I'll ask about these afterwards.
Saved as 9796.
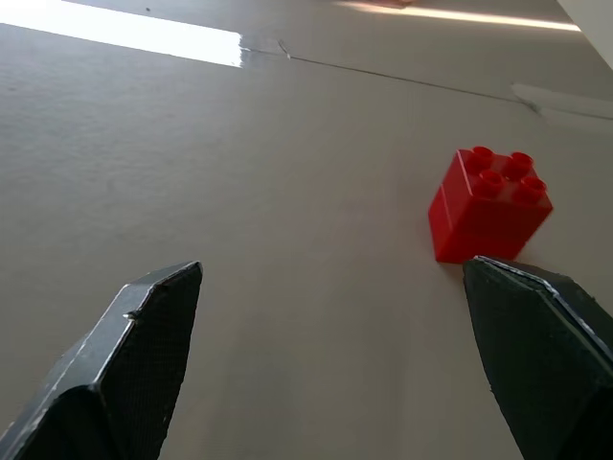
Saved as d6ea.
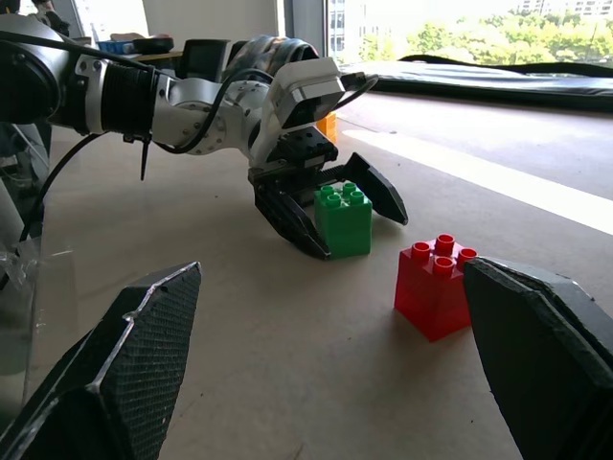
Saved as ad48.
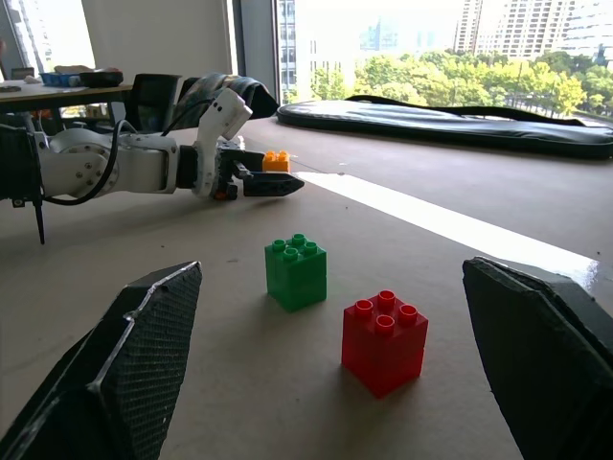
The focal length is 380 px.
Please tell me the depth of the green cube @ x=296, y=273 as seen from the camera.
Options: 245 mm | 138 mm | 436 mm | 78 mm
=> 245 mm
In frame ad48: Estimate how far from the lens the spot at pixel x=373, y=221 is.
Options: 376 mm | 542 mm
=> 376 mm
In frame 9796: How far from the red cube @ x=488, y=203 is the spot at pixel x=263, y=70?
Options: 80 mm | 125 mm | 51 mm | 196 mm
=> 196 mm
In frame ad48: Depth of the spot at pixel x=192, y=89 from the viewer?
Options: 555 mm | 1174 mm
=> 1174 mm
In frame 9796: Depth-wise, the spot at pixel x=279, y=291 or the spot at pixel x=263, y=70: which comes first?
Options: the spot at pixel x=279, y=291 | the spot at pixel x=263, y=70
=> the spot at pixel x=279, y=291
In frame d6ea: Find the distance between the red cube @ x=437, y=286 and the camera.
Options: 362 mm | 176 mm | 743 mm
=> 176 mm
